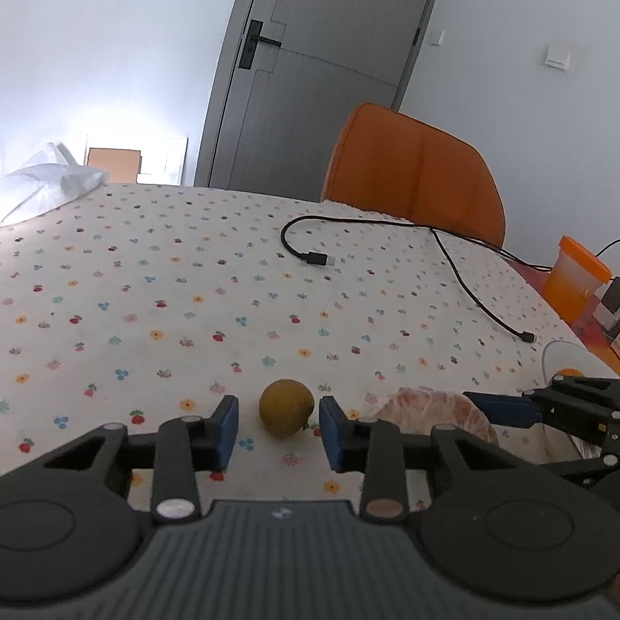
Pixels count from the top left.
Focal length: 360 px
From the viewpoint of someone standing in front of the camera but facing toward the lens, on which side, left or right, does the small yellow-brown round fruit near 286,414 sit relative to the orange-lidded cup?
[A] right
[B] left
A

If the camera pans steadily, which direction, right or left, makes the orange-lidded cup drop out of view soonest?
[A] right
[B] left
B

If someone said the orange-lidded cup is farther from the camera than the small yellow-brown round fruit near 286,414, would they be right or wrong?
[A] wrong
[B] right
B

